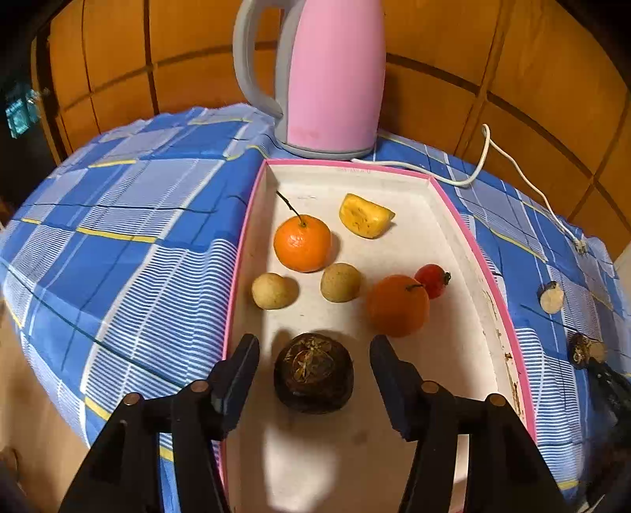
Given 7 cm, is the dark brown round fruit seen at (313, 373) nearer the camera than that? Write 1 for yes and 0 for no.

0

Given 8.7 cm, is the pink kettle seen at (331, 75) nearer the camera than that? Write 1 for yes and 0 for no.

0

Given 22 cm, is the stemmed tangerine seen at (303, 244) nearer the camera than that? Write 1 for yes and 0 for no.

1

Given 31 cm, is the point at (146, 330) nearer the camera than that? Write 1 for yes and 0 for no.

1

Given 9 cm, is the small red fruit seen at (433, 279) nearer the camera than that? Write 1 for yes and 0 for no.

0

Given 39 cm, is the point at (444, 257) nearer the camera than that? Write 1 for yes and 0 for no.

1

